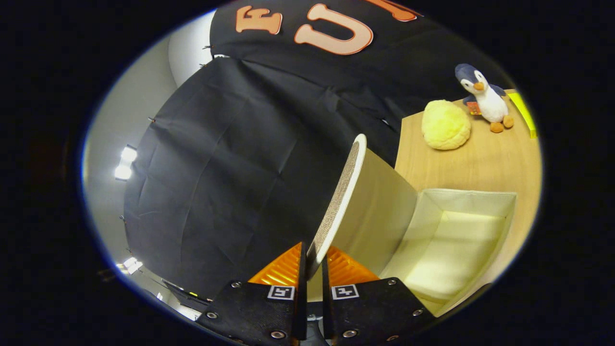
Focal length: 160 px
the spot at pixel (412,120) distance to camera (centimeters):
53.1
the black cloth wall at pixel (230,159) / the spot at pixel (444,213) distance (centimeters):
87.7
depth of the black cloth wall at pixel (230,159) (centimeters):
71.5
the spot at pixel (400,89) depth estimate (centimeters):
57.0
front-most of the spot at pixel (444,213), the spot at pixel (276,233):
spot at pixel (444,213)
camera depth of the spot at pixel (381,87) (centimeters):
63.3
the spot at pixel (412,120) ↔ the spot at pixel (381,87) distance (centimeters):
28.6
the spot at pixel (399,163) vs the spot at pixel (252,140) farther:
spot at pixel (252,140)
